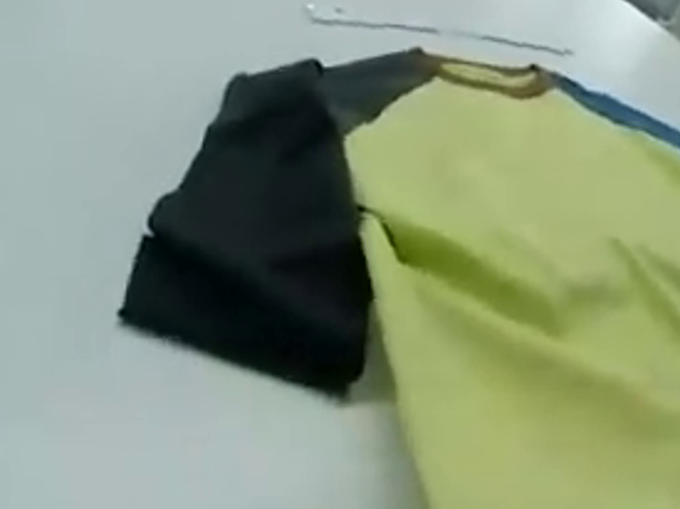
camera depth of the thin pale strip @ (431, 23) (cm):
52
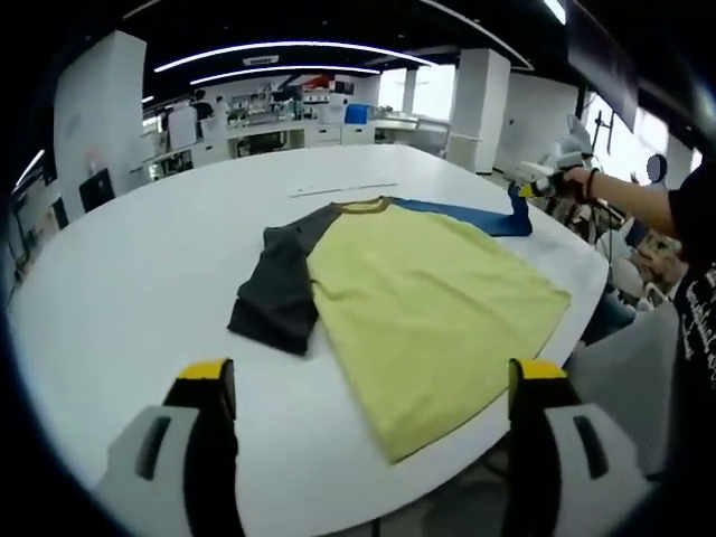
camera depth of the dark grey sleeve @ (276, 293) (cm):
27
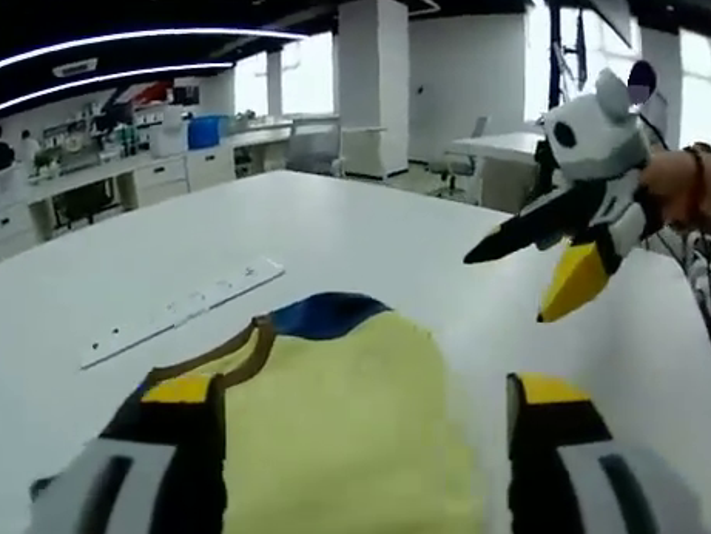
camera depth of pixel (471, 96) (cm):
410
